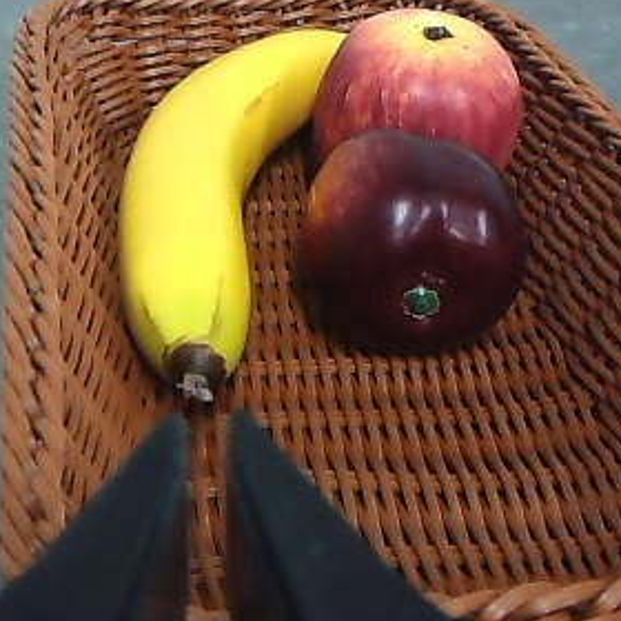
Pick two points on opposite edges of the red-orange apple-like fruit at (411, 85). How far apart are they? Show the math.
Real size ≈ 6.5 cm
Edges: (323, 82), (523, 90)
Apparent size = √((523 - 323)² + (90 - 82)²) = 200 px
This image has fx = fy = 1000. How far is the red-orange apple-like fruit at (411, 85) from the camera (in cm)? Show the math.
Distance = focal length × real size / apparent size = 1000 × 6.5 / 200 = 32.5 cm
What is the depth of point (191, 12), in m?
0.395
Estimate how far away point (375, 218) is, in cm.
27.7
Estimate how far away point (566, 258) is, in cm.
31.7
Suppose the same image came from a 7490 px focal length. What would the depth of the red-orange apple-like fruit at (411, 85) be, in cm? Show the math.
Distance = focal length × real size / apparent size = 7490 × 6.5 / 200 = 243.4 cm
